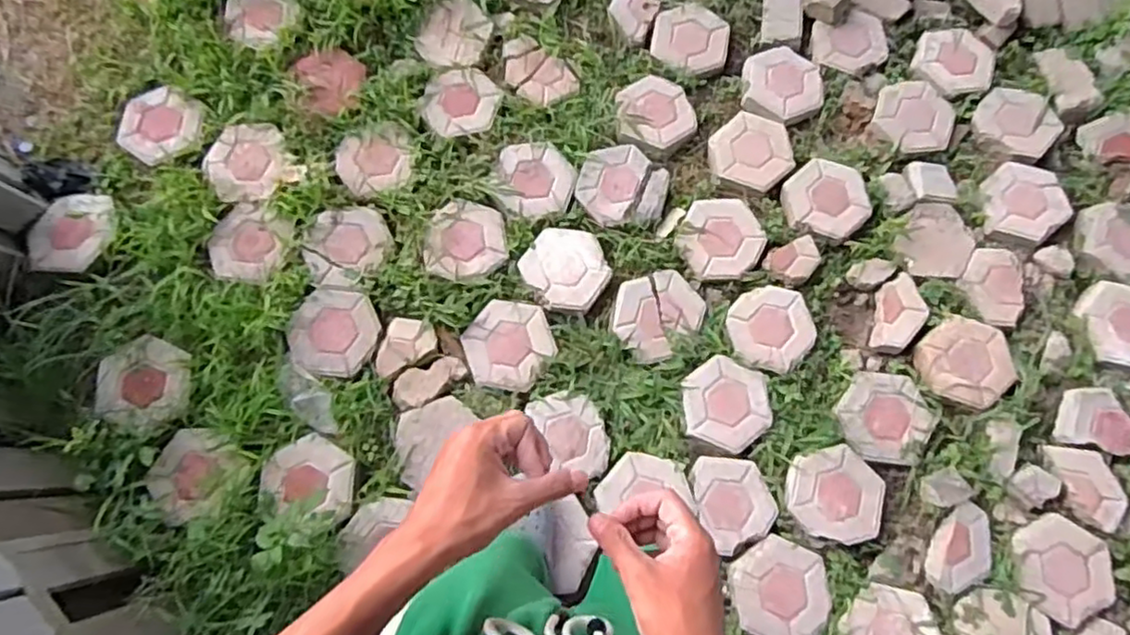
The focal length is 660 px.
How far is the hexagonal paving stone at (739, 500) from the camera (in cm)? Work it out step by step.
Edges: (706, 456), (752, 542)
Physical size ~ 21.4 cm
Apparent size = sqrt((752 - 706)**2 + (542 - 456)**2) = 98 px
Depth = focal length * physical size / apparent size = 660 * 21.4 / 98 = 144.1 cm
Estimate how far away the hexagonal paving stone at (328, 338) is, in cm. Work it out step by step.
Edges: (286, 332), (380, 332)
Physical size ~ 21.5 cm
Apparent size = 380 - 286 = 94 px
Depth = focal length * physical size / apparent size = 660 * 21.5 / 94 = 151.0 cm
